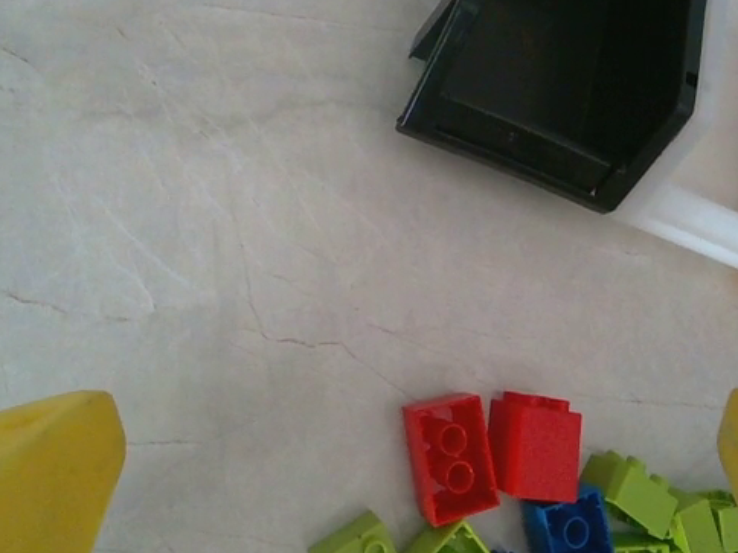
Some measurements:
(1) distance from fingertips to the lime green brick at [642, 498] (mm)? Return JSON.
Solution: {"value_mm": 235}
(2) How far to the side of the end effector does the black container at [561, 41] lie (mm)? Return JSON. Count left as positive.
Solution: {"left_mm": -87}
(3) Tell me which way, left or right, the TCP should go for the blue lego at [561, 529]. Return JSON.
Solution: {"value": "right"}
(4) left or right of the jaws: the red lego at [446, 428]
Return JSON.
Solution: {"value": "right"}
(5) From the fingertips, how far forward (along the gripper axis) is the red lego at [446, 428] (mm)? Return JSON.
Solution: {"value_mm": 122}
